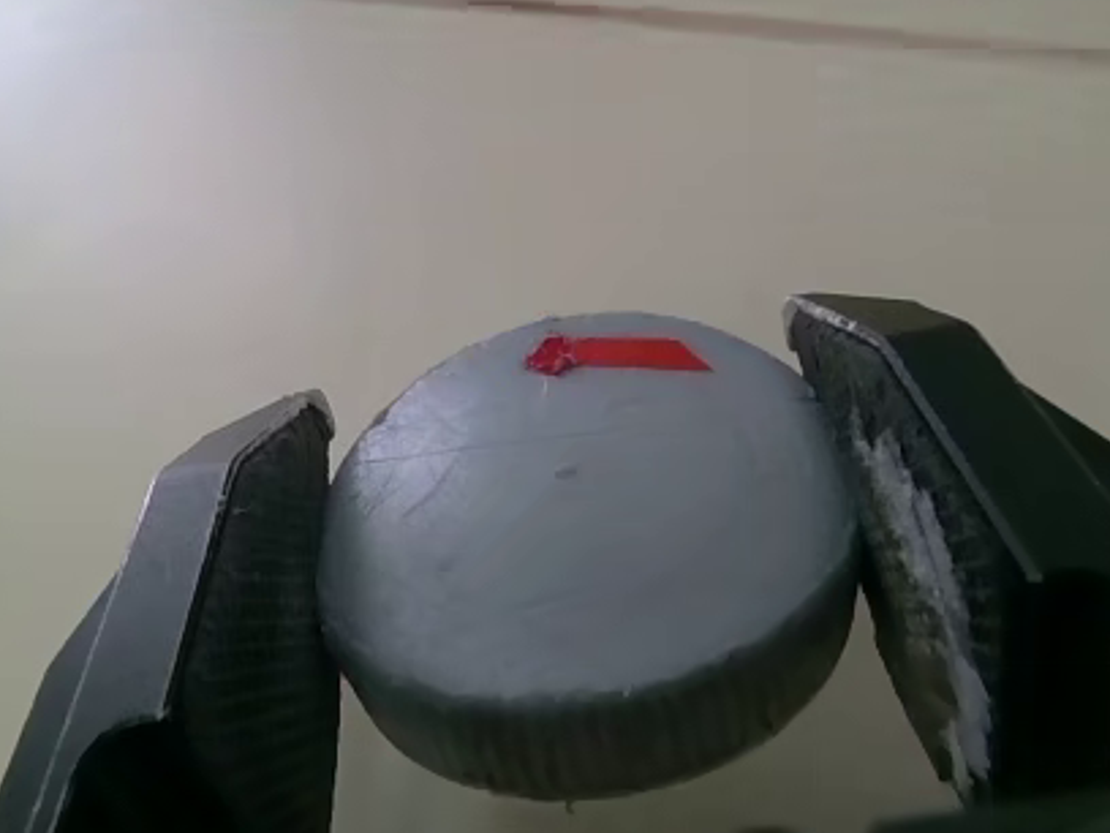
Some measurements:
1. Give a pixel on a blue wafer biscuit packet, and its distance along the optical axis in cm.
This image doesn't seem to have a blue wafer biscuit packet in it.
2. How broad is the lid seen at [583, 548] in cm?
4.2 cm.
